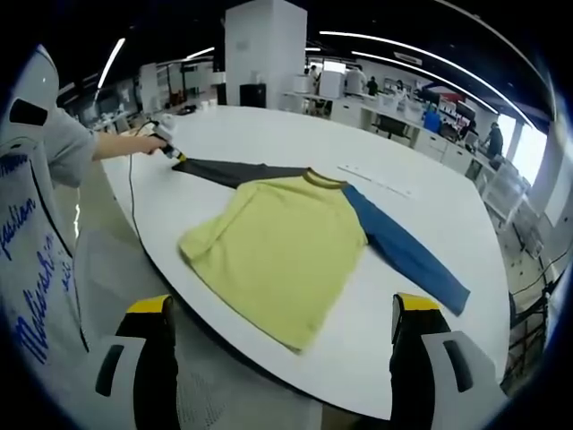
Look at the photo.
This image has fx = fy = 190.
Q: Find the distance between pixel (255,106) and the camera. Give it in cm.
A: 253.5 cm
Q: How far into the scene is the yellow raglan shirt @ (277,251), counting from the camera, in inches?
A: 13.6 in
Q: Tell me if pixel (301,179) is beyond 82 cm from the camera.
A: Nope
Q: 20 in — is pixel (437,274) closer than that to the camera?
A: Yep
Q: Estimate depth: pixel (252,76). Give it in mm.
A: 2404 mm
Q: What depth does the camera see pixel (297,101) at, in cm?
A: 299.7 cm
